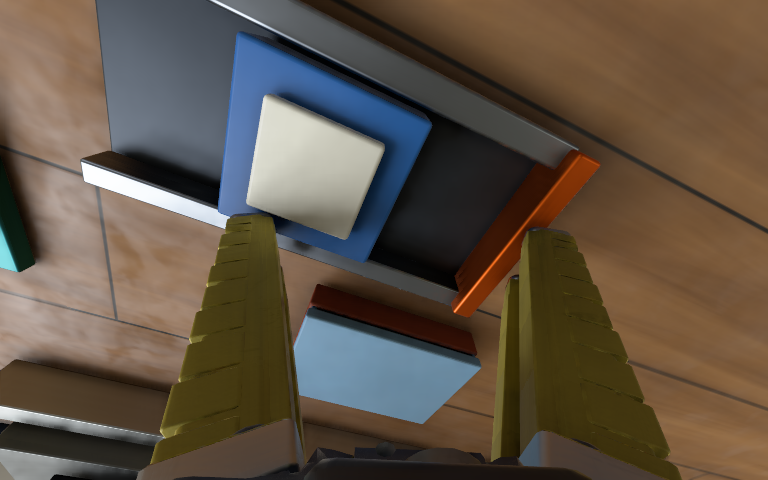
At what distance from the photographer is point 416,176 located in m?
0.153

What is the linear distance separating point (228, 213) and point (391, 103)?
0.095m

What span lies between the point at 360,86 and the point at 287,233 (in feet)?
0.256

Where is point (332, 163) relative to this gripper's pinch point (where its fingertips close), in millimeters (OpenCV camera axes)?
(-29, -40, -32)

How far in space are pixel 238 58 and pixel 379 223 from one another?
0.087m

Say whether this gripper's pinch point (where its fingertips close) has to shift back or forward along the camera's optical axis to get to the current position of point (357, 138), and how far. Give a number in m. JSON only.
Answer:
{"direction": "back", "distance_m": 0.037}

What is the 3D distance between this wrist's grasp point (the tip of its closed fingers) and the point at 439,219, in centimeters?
4.0

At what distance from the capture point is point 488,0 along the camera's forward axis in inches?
4.80

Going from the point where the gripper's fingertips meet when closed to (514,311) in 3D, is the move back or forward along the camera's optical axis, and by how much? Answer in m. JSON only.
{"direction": "back", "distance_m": 0.020}

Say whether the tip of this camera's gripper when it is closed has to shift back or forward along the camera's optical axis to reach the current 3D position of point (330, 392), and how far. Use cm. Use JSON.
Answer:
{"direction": "forward", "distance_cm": 8.6}

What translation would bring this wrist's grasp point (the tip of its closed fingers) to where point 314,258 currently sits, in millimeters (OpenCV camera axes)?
(-49, 3, 16)

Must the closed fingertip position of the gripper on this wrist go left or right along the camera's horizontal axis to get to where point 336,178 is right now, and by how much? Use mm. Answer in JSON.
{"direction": "left", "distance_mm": 28}

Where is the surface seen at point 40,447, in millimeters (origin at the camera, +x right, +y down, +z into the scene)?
(-319, 193, 254)

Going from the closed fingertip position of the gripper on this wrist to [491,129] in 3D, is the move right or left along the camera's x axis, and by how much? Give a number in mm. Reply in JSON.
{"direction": "right", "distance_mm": 41}

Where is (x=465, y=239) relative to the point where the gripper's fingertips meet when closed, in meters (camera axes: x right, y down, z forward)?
(0.045, -0.008, 0.028)

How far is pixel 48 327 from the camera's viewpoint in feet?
0.809

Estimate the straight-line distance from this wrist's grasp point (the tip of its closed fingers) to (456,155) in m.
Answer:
0.062

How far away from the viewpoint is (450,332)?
0.745 feet

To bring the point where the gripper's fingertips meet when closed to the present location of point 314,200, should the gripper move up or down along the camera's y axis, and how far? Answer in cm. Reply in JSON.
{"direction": "up", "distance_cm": 2.6}

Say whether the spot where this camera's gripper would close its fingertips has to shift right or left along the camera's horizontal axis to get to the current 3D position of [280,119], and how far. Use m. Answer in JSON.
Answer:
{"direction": "left", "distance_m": 0.047}
